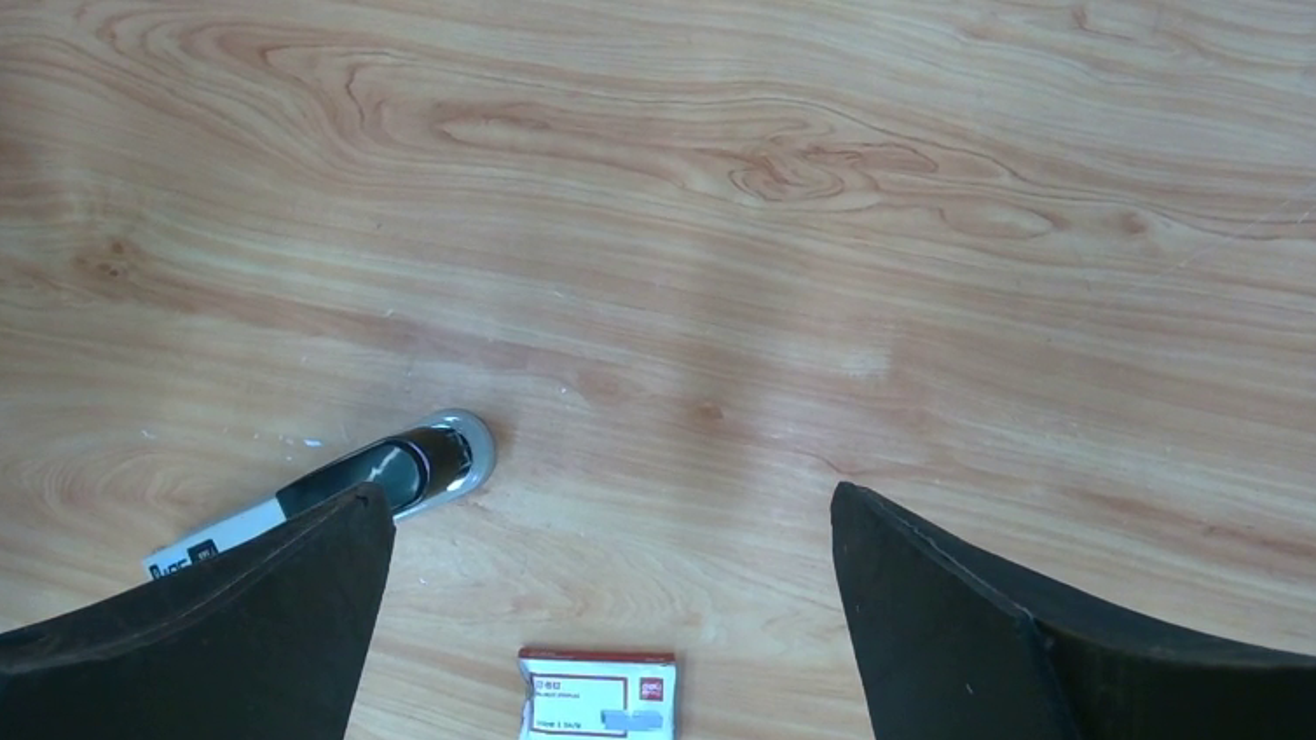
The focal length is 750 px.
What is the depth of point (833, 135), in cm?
30.4
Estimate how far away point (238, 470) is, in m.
0.338
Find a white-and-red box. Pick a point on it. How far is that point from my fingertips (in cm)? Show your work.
Where the fingertips would meet: at (580, 505), depth ≈ 14.9 cm
White-and-red box: at (599, 693), depth ≈ 31.9 cm
Forward = object depth − fingertip depth = 31.9 − 14.9 = 17.0 cm
Right of the fingertips ≈ 0.1 cm
Down from the fingertips ≈ 10.1 cm
Straight-line distance = √(forward² + right² + down²) = √(17.0² + 0.1² + 10.1²) = 19.8 cm
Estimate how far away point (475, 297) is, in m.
0.322
